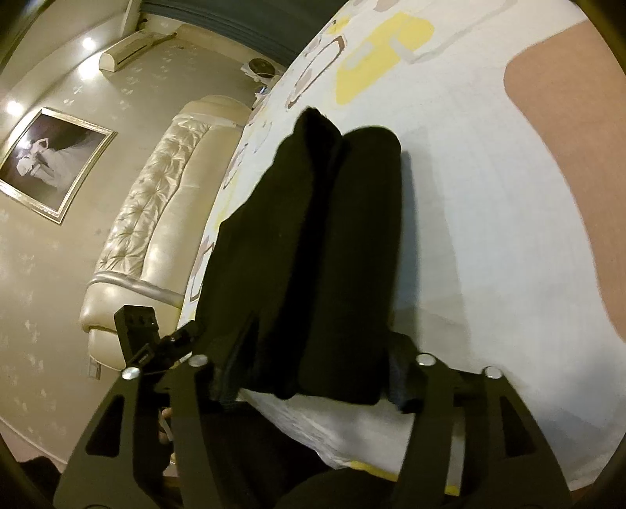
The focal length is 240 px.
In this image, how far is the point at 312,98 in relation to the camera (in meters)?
0.404

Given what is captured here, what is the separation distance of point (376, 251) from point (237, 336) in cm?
7.2

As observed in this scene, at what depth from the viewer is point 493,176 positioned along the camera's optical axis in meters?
0.089

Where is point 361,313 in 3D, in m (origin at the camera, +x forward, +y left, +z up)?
(0.097, -0.020, -0.025)

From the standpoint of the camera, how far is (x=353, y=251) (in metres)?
0.108

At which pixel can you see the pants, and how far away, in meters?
(313, 243), 0.130 meters

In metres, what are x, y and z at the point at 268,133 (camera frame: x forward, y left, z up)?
(0.661, 0.134, 0.360)

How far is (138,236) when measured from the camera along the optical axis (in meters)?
1.050

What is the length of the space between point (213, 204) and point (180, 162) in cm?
41.7

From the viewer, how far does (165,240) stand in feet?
3.563

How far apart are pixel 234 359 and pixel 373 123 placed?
0.704 ft

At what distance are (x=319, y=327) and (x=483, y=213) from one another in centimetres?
9.3

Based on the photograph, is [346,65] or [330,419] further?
[346,65]

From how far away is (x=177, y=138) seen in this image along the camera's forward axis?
1374 millimetres

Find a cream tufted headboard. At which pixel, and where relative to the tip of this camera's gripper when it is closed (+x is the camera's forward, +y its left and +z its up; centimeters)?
[156, 219], offset (99.7, 87.0, 22.0)

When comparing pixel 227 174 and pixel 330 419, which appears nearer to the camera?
pixel 330 419

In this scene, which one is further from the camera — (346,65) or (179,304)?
(179,304)

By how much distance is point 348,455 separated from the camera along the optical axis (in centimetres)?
10.9

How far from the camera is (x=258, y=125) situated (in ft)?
3.356
